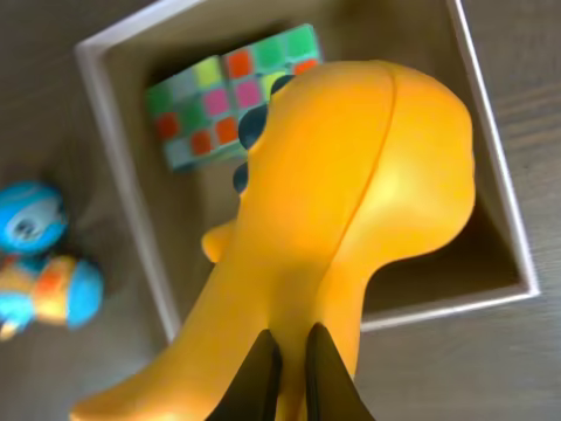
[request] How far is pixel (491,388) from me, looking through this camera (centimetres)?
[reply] Around 26.9 centimetres.
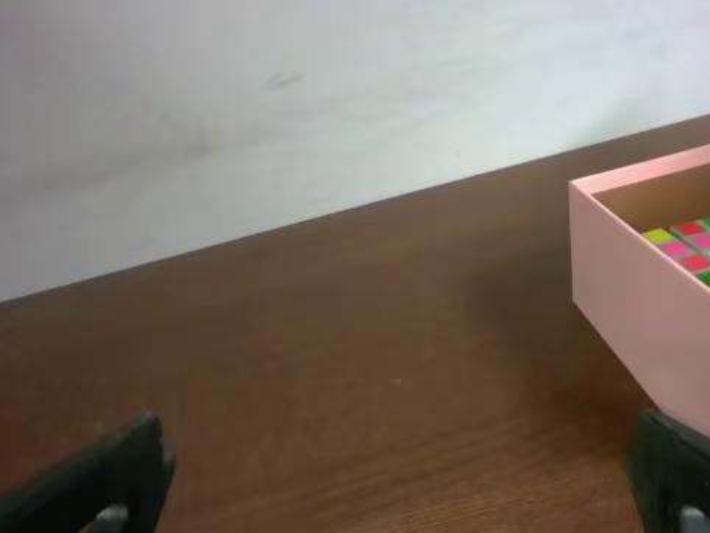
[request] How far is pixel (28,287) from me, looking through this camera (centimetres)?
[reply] Around 66.5 centimetres.
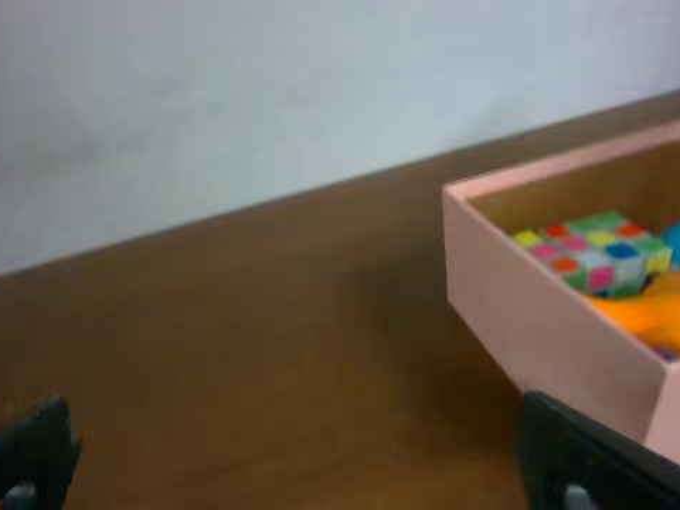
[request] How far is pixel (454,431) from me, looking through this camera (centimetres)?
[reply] Around 28.5 centimetres.
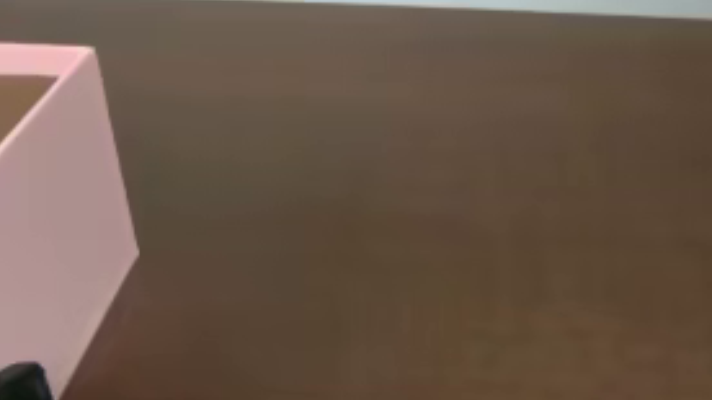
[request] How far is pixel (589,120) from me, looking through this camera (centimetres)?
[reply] Around 47.2 centimetres.
